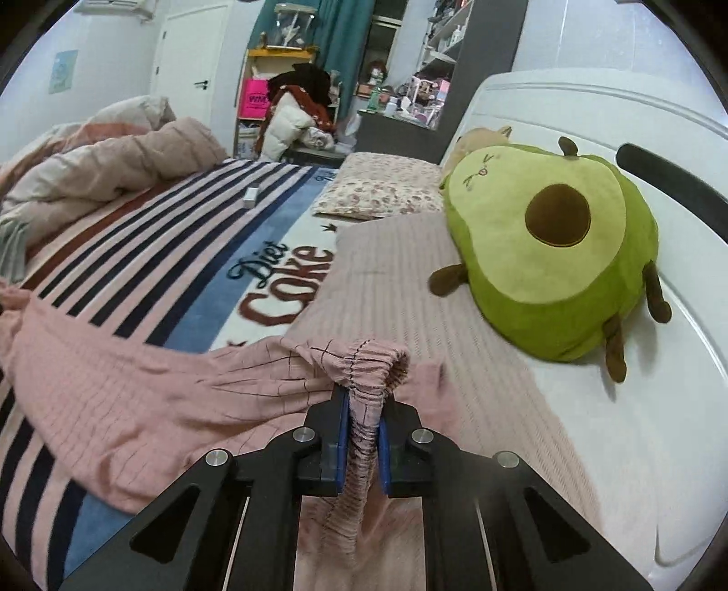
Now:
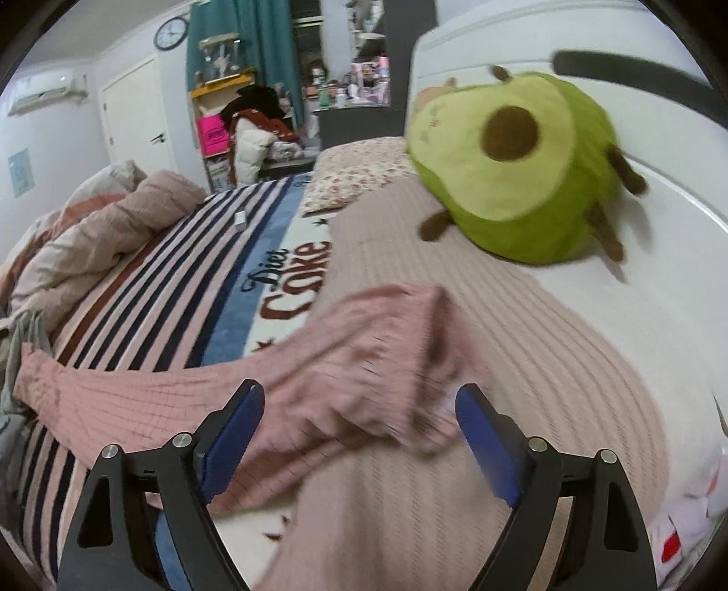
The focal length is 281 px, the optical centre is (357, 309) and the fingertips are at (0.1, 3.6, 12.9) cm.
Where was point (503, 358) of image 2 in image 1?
[474, 444]
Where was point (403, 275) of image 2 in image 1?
[400, 320]
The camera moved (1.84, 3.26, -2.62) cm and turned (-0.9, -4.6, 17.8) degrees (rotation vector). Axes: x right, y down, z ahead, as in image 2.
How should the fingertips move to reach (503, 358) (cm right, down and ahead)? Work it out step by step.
Same point in image 1: (474, 444)
Lens distortion: too large to triangulate
Depth ~ 19.4 cm
Right of the camera ~ 11.2 cm
Down from the camera ~ 3.8 cm
From the fingertips = (right, down, depth) - fingertips = (11.2, 3.8, 19.4) - (0.1, 3.6, 12.9) = (11.1, 0.2, 6.5) cm
Is that point where the fingertips would close? no
